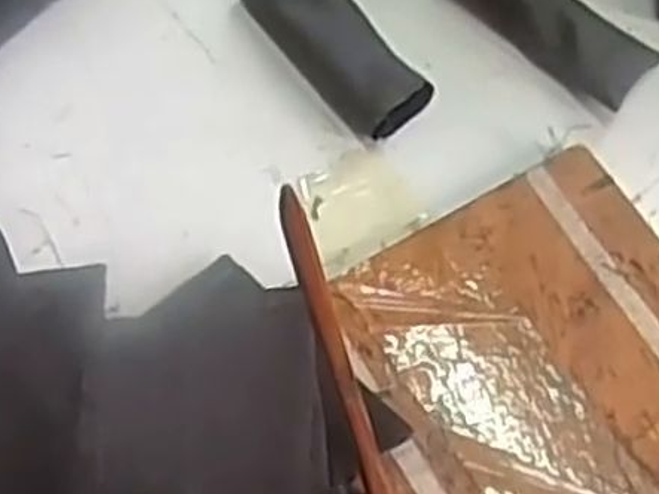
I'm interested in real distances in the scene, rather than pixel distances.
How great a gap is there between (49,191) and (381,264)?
15.2 centimetres

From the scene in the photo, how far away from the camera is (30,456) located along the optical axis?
0.397 meters

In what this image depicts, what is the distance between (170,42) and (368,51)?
10.0cm

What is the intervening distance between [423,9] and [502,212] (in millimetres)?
119

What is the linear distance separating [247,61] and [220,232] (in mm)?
92

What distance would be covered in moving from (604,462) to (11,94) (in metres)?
0.309

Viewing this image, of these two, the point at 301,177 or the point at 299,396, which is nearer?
the point at 299,396

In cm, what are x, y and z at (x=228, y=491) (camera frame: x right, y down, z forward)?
(-3.5, 8.6, 37.8)

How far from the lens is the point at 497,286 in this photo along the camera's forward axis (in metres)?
0.426

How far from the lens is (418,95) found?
0.467 metres

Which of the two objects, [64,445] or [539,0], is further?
[539,0]

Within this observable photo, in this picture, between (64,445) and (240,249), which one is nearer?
(64,445)

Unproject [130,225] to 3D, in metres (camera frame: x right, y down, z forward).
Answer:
(-0.085, -0.009, 0.463)

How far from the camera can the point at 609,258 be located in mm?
426

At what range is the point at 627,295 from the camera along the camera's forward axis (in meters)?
0.419

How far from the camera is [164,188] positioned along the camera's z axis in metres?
0.473

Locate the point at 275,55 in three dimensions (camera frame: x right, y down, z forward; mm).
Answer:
(-24, -88, 497)

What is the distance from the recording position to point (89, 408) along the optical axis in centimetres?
40.7

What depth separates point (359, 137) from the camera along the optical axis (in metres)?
0.473

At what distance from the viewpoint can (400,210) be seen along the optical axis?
0.458m

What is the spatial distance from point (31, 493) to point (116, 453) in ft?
0.104
